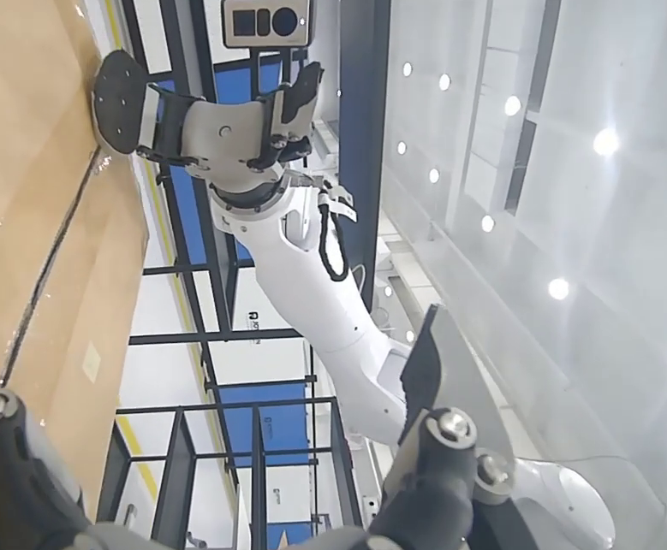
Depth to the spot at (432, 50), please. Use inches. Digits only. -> 210.2
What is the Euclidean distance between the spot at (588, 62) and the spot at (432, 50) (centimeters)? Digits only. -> 179.0
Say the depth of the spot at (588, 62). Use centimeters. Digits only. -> 414.9
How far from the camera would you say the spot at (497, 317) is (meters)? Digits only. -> 5.444
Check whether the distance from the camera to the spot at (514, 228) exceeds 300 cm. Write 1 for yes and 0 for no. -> 1
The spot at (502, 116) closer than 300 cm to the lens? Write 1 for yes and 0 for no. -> 0
